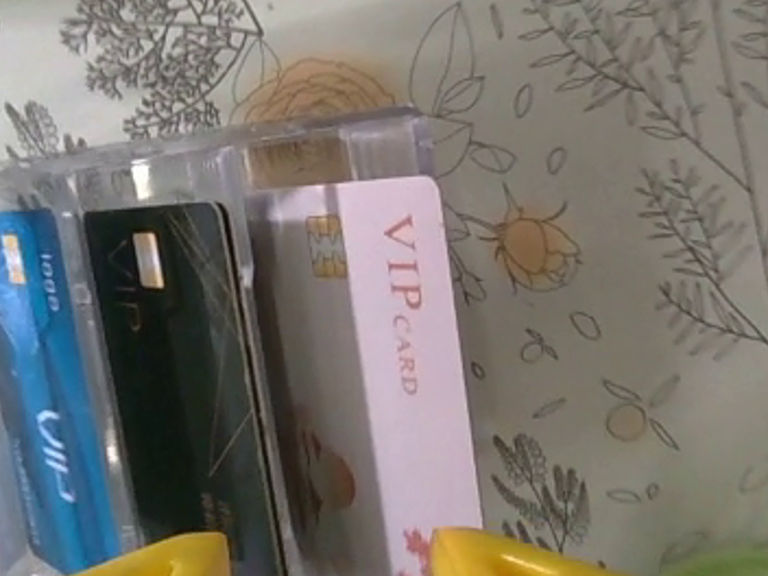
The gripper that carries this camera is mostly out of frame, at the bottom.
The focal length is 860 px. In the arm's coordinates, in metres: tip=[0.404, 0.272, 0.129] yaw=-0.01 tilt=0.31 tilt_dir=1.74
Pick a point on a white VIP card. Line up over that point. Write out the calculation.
White VIP card: at (354, 284)
Where the gripper would land: (345, 400)
Error right in the picture ≈ 0.003 m
Error up in the picture ≈ 0.022 m
Picture right, in the arm's axes = (cos(yaw), sin(yaw)) = (cos(-0.01), sin(-0.01)) = (1.000, -0.010)
Picture up, in the arm's axes = (-sin(yaw), cos(yaw)) = (0.010, 1.000)
Move = error right · picture right + error up · picture up = 0.003 · (1.000, -0.010) + 0.022 · (0.010, 1.000) = (0.003, 0.022) m
Goal = tip + move = (0.404, 0.272) + (0.003, 0.022) = (0.407, 0.294) m
Distance to move = √(0.003² + 0.022²) = 0.022 m
Lined up before the move (within 0.02 m)? 0.022 ≥ 0.02, so no
